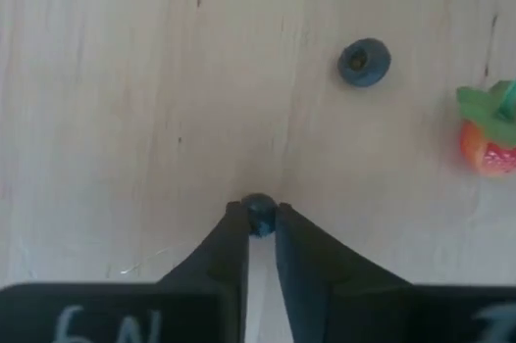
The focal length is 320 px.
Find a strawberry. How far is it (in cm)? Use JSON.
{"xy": [497, 143], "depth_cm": 9.0}
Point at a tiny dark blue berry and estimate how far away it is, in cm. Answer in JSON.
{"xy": [257, 211], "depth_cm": 10.5}
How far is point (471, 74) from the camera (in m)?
0.107
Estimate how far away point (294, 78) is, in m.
0.105
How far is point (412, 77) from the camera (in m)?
0.106
